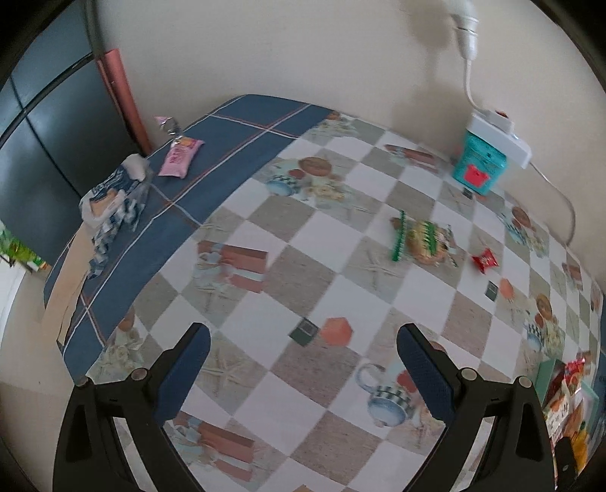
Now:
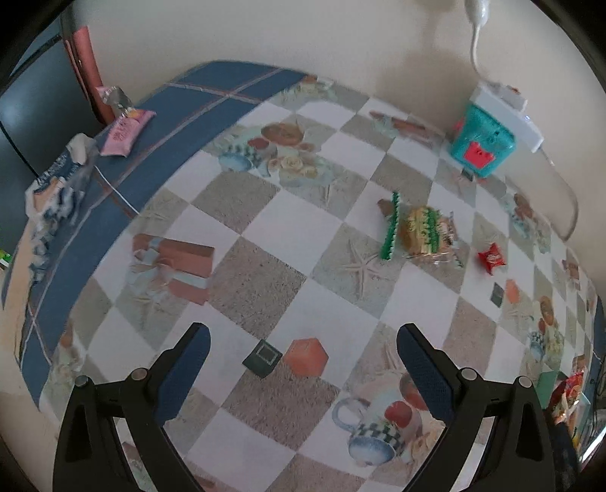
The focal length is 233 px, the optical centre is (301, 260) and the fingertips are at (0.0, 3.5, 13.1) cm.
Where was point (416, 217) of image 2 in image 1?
[419, 229]
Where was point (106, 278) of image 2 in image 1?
[173, 274]
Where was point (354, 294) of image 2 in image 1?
[372, 286]
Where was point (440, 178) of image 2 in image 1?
[442, 198]
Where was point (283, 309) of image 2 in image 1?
[320, 296]
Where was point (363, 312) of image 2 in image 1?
[379, 299]
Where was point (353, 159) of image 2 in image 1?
[371, 186]
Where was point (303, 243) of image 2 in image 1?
[334, 250]
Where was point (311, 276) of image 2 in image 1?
[340, 273]
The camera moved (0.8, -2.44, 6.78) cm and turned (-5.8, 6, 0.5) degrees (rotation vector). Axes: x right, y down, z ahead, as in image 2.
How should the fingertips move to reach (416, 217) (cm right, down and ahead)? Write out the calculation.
Match in image 1: (419, 229)
Lens distortion: too large to triangulate
Depth by eye ≈ 18.8 cm
Right of the camera ≈ 10.3 cm
Down from the camera ≈ -3.8 cm
From the fingertips = (right, down, depth) − fingertips = (10.3, -3.8, 18.8) − (0.0, 3.5, 13.1) = (10.3, -7.3, 5.7) cm
Is that point where the fingertips would close? no
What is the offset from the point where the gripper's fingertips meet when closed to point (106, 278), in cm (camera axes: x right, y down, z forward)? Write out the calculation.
Match in image 1: (173, 274)
Lens distortion: too large to triangulate
Depth by eye ≈ 16.9 cm
Right of the camera ≈ -19.2 cm
Down from the camera ≈ 1.8 cm
From the fingertips = (right, down, depth) − fingertips = (-19.2, 1.8, 16.9) − (0.0, 3.5, 13.1) = (-19.2, -1.7, 3.8) cm
Is that point where the fingertips would close? no
